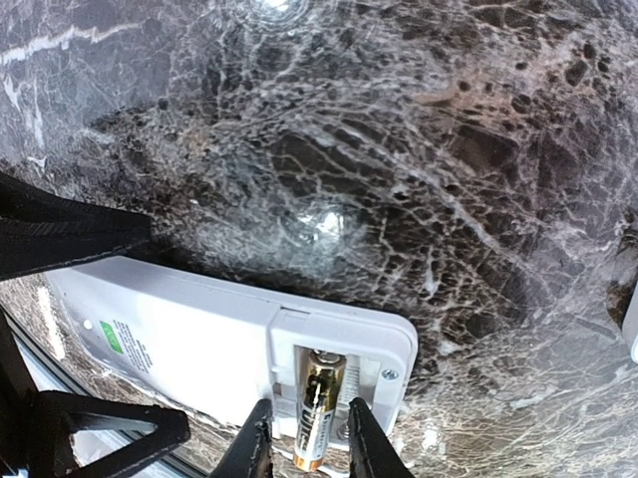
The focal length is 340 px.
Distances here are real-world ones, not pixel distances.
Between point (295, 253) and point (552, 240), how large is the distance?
62 mm

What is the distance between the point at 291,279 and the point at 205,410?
0.063 m

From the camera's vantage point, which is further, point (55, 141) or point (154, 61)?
point (55, 141)

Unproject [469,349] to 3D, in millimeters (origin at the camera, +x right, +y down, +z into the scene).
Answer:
(43, 29, 82)

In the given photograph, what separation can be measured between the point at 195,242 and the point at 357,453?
2.86 inches

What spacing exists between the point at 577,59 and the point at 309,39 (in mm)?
55

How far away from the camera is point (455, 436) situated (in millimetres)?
100

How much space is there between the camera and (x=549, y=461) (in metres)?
0.093

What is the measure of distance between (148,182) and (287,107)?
1.95 inches

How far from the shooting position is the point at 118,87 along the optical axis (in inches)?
3.17

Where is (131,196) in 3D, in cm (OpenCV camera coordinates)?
(-5.6, -1.4, 9.7)

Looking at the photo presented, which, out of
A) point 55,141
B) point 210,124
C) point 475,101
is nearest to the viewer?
point 475,101

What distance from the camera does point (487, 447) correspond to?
9.8cm

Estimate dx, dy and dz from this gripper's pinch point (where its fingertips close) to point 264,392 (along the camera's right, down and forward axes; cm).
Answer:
(-1.3, -0.8, -0.3)

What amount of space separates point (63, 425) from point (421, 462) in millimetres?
152

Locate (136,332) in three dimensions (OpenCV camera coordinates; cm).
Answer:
(-5.6, 3.0, 9.8)

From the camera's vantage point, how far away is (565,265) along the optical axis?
0.064m

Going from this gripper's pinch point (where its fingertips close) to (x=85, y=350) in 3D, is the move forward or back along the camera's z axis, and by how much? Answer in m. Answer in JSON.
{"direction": "forward", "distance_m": 0.031}

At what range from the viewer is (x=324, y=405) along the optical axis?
0.280ft

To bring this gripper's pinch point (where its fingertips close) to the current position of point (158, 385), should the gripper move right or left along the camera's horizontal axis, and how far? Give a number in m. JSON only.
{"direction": "left", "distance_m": 0.057}

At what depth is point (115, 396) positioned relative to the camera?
0.185 m

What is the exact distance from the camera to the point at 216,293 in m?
0.088

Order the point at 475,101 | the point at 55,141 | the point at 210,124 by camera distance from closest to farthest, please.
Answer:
1. the point at 475,101
2. the point at 210,124
3. the point at 55,141

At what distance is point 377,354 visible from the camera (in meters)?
0.075

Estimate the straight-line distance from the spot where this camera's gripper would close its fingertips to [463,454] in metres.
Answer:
0.066

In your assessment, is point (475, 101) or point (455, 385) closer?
point (475, 101)
